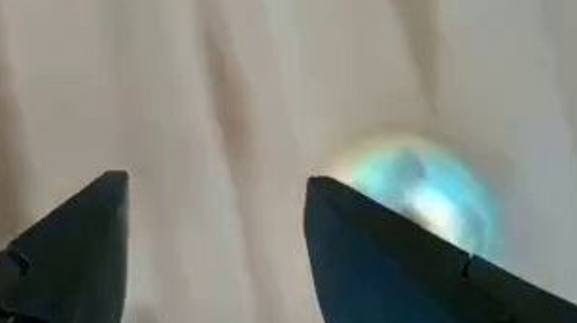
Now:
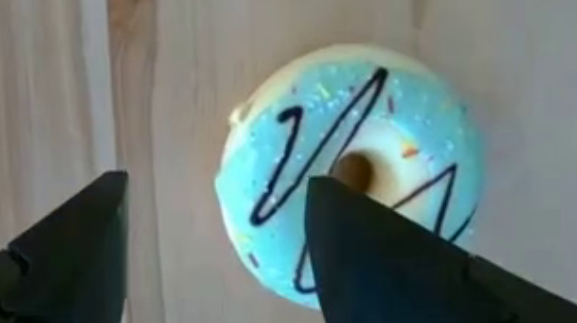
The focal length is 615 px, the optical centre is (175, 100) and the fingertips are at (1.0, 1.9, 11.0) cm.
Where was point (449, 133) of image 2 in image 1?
[469, 193]
